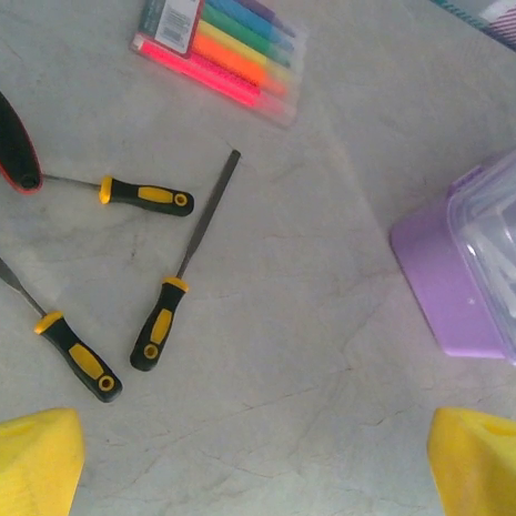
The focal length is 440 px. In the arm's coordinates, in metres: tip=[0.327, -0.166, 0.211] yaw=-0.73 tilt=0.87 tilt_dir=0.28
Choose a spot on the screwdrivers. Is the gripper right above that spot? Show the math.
Screwdrivers: pixel (155, 333)
Where the gripper would land: (79, 399)
Error right in the image ≈ 0.037 m
Error up in the image ≈ 0.038 m
Image right, in the arm's axes = (cos(yaw), sin(yaw)) = (cos(-0.73), sin(-0.73)) = (0.745, -0.667)
Image up, in the arm's axes = (-sin(yaw), cos(yaw)) = (0.667, 0.745)
Move = error right * image right + error up * image up = 0.037 * (0.745, -0.667) + 0.038 * (0.667, 0.745) = (0.053, 0.004) m
Target = tip + move = (0.327, -0.166) + (0.053, 0.004) = (0.380, -0.162) m
Distance to move = sqrt(0.053^2 + 0.004^2) = 0.053 m
Lined up (within 0.02 m)? 0.053 >= 0.02, so no
